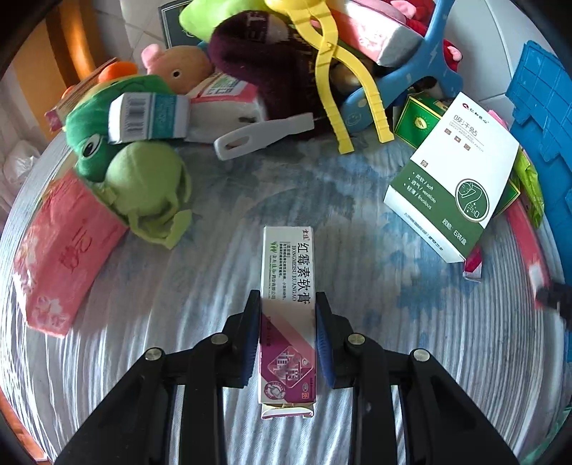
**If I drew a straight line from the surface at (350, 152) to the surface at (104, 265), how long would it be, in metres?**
~0.233 metres

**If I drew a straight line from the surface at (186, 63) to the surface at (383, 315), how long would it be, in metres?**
~0.347 metres

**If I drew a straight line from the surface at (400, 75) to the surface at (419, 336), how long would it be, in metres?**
~0.218 metres

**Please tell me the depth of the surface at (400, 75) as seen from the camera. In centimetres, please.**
~13.9 centimetres

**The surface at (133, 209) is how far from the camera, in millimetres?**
~127 millimetres

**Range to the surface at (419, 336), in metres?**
~0.116 metres

